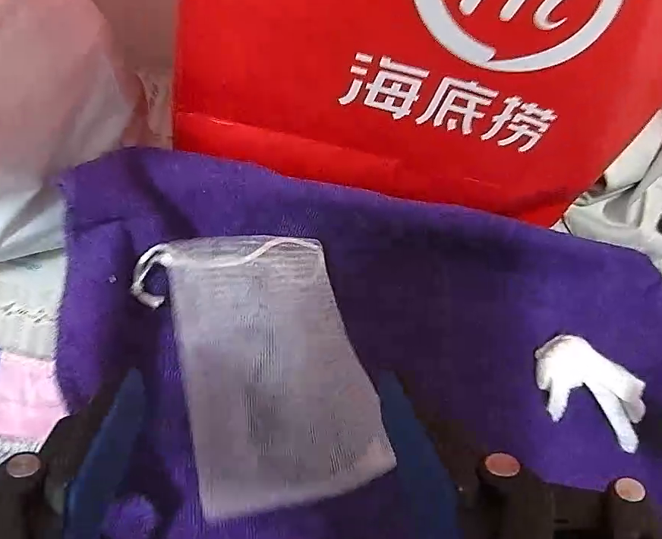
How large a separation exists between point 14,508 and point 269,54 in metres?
0.160

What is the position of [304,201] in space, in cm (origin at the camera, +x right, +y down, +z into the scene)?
(-1.2, -3.0, 20.5)

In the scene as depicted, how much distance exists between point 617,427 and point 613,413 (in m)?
0.010

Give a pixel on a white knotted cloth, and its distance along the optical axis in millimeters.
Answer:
(576, 362), 227 millimeters

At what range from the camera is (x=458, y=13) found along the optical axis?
0.141 metres

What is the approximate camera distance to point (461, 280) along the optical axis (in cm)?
24.4

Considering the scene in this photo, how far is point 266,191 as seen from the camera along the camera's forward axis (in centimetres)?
19.9

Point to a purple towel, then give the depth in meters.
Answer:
[421,302], 0.233 meters

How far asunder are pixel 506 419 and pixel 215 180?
18.1 centimetres

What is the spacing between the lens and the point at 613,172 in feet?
0.823

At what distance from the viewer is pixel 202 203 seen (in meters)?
0.191

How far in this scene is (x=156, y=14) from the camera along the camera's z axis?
0.756ft

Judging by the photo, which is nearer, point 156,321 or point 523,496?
point 523,496

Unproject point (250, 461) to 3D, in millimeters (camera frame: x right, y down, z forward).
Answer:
(-28, 72, 162)

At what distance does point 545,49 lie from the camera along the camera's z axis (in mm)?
153

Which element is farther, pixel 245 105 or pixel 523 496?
pixel 245 105

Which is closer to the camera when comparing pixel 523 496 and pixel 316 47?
pixel 523 496

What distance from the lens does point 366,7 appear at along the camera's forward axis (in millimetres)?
141

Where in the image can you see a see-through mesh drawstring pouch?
(277, 372)

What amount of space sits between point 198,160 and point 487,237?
0.148m
